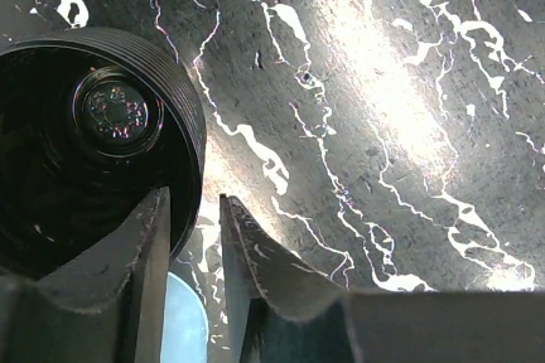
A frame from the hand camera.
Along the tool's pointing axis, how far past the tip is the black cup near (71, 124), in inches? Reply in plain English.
The axial distance from the jaws to the black cup near (71, 124) is 3.5 inches.

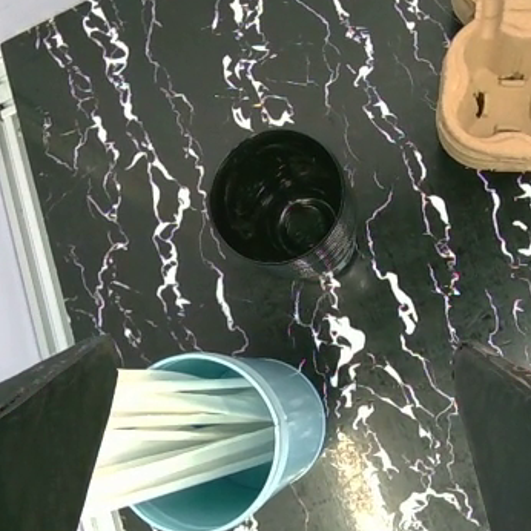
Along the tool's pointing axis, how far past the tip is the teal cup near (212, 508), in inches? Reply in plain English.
The axial distance from the jaws to the teal cup near (212, 508) is 2.1 inches.

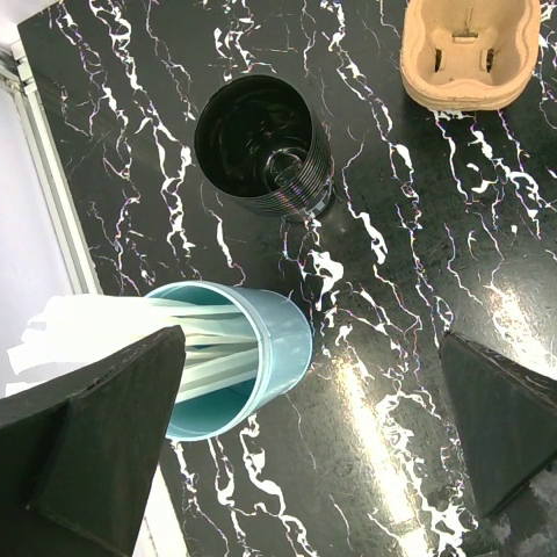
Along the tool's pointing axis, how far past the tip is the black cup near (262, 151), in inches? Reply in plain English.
The axial distance from the jaws to the black cup near (262, 151) is 10.1 inches.

